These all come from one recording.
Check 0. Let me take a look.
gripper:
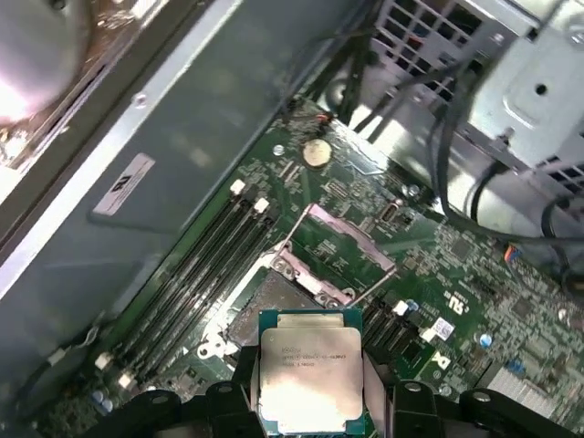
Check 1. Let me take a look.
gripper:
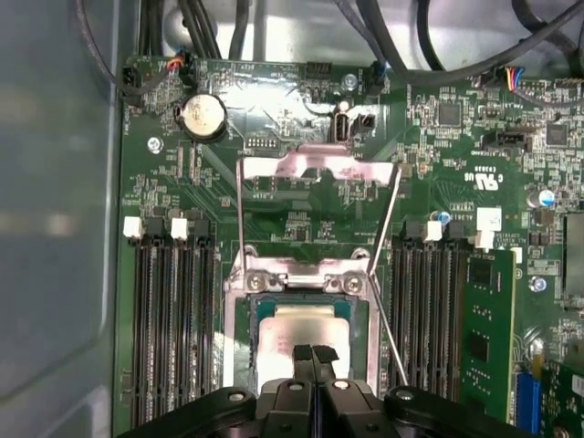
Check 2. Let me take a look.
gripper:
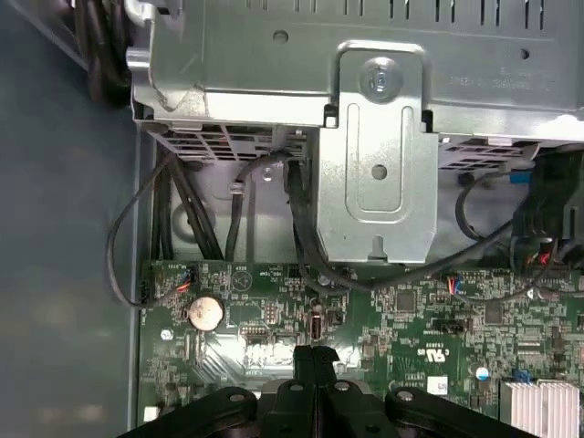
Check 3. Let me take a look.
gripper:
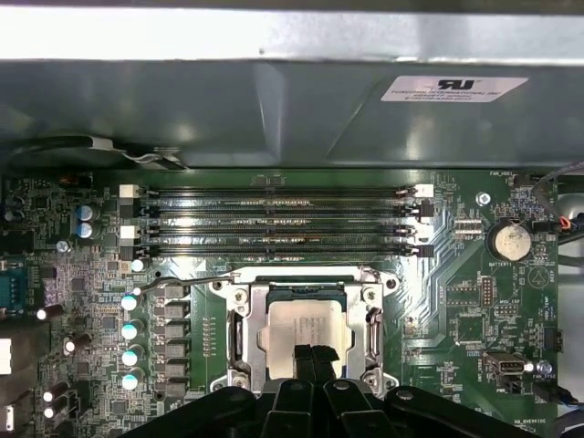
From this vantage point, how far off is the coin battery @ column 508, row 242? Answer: Maybe 0.195 m.
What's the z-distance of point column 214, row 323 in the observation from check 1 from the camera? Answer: Estimated at 0.175 m.
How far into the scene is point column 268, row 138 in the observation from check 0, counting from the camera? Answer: Approximately 0.264 m.
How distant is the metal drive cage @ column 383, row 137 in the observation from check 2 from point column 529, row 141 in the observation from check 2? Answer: Estimated: 0.067 m.
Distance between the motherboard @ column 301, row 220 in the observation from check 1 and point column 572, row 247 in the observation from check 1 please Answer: Approximately 0.138 m.
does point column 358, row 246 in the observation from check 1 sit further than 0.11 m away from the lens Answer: Yes
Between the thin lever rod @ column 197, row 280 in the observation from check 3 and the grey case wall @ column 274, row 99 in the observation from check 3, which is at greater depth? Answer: The thin lever rod is further away.
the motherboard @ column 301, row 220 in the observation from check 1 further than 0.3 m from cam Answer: No
